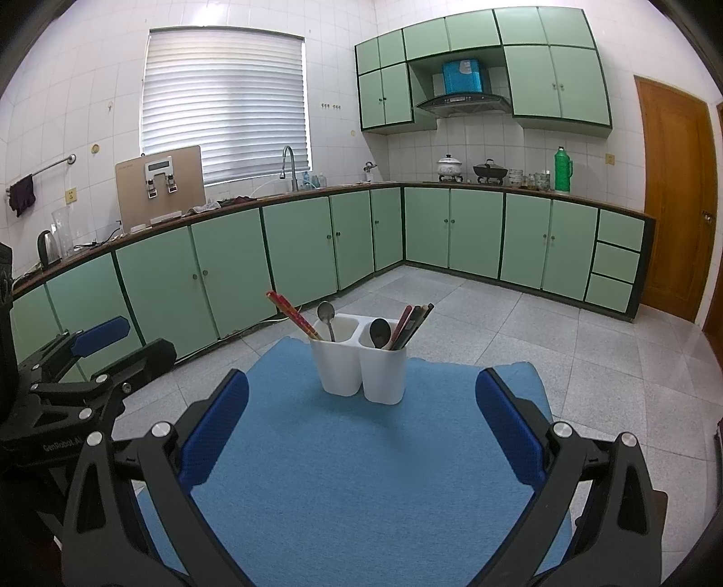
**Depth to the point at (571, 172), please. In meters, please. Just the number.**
1.359

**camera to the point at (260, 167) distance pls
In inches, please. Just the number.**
74.4

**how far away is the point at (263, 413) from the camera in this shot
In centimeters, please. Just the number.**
41.5

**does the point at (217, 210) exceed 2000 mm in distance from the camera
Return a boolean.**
False

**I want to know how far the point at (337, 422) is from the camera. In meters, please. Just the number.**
0.398

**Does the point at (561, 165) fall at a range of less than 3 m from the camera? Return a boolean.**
True

